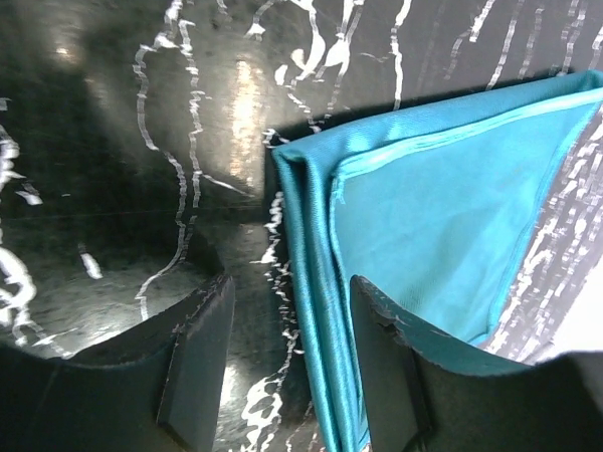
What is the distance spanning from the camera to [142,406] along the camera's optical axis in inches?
2.35

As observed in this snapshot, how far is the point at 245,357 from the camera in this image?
0.609 feet

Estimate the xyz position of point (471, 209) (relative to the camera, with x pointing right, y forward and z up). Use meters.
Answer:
(0.103, 0.238, 0.010)

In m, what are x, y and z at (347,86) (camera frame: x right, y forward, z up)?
(0.017, 0.147, 0.052)

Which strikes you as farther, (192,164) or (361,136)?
(361,136)

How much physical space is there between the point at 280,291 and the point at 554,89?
0.20 metres

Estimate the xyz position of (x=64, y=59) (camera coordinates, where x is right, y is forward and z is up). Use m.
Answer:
(-0.057, 0.093, 0.040)

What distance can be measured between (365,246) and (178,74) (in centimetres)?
11.3

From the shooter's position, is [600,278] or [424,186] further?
[600,278]

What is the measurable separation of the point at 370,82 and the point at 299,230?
0.208 ft

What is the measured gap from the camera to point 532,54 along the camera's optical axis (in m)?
0.21

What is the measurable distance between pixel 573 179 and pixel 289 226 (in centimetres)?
30.3

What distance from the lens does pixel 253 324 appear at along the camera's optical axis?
178mm

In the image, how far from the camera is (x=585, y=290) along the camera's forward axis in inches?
23.43

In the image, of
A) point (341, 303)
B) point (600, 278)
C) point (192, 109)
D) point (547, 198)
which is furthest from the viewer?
point (600, 278)

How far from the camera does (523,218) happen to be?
0.30 m

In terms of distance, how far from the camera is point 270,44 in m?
0.12

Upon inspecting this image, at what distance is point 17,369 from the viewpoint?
34mm

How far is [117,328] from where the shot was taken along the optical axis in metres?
0.14

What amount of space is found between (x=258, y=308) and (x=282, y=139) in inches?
3.05

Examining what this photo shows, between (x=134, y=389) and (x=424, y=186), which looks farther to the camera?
(x=424, y=186)

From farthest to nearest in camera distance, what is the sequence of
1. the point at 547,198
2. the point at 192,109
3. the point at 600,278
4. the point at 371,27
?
the point at 600,278, the point at 547,198, the point at 371,27, the point at 192,109

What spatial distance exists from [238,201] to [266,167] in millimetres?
16
